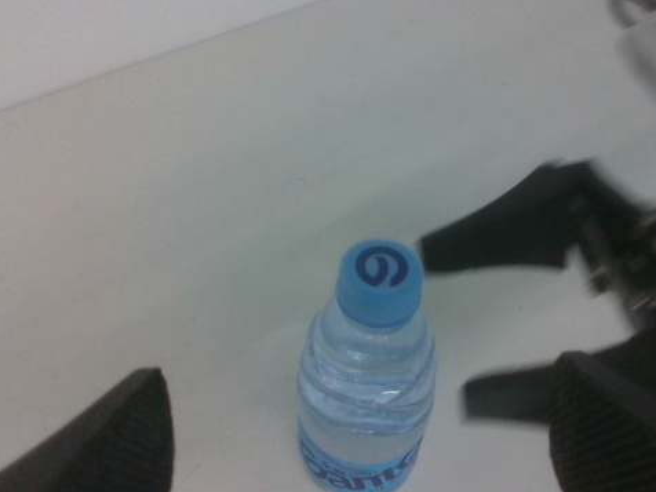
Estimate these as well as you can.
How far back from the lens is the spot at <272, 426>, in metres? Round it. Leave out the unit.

0.36

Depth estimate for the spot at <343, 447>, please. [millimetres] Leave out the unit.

279

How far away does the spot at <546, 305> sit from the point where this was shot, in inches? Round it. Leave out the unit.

16

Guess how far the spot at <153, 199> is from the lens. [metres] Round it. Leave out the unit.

0.49

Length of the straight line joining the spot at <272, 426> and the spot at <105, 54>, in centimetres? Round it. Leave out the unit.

39

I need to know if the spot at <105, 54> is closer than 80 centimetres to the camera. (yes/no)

yes

